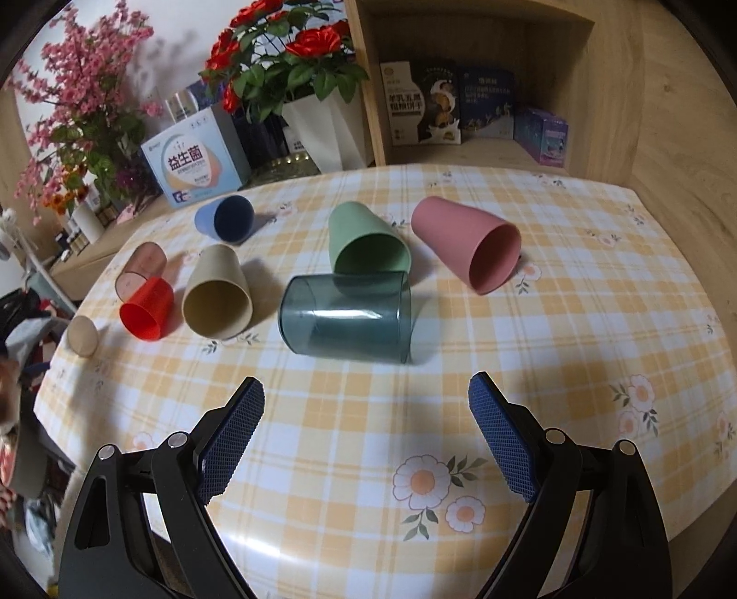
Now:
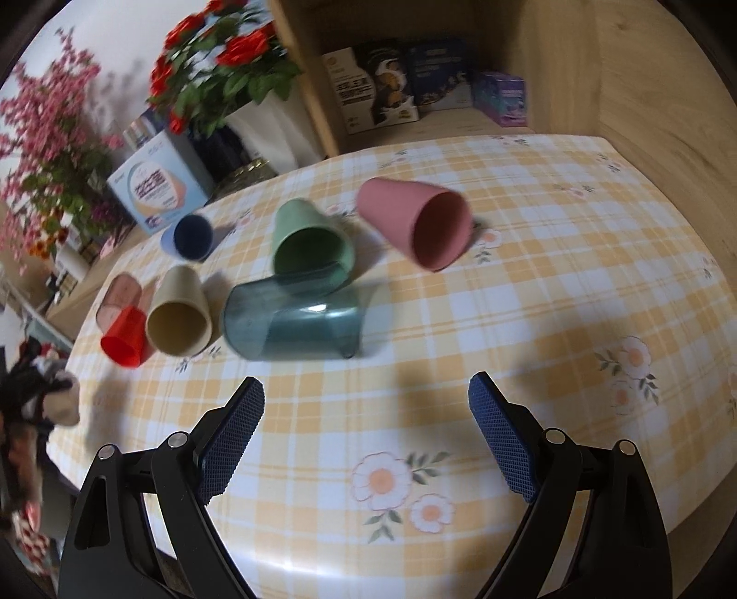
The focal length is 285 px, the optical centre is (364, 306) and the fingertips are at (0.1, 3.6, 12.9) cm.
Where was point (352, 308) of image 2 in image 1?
[405, 317]
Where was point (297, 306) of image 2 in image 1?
[353, 307]
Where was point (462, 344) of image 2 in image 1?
[502, 363]
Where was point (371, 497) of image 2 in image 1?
[411, 497]
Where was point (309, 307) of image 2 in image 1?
[365, 309]
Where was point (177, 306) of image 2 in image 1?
[222, 286]
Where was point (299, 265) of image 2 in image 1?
[353, 267]
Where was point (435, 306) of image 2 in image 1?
[480, 326]
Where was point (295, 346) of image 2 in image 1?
[346, 345]
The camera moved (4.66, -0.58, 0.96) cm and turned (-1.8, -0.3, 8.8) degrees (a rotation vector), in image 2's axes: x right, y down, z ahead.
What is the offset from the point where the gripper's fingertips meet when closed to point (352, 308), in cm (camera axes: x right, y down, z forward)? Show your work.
Same point in image 1: (405, 317)
Lens distortion: small
Without the rotation = (405, 317) rotated by (1.8, 0.3, -8.8) degrees = (407, 302)
Disparity in x = 407 - 352 = 55 px
Pixels from centre = 407 - 364 = 43 px
Depth = (focal length * move right - pixels from centre * move ahead) / disparity = (285 * 4.66 - 43 * 0.96) / 55 = (1328.1 - 41.28) / 55 = 1286.82 / 55 = 23.4 cm
Right of the camera = (x - centre x) * depth / focal length = (352 - 364) * 23.4 / 285 = -1.0 cm
Down from the camera = (y - centre y) * depth / focal length = (308 - 306) * 23.4 / 285 = 0.2 cm
Offset = (right, down, depth) - fingertips = (-1.0, 0.2, 23.4) - (0.1, 3.6, 12.9) = (-1.1, -3.4, 10.5) cm
Between the fingers? no
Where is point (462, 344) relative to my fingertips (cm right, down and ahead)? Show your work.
Same point in image 1: (502, 363)
Lens distortion: too large to triangulate
Estimated depth: about 20.0 cm
Right of the camera: about 7.3 cm
Down from the camera: about 2.8 cm
Offset = (right, down, depth) - fingertips = (7.3, 2.8, 20.0) - (0.1, 3.6, 12.9) = (7.2, -0.8, 7.1) cm
Between the fingers? no
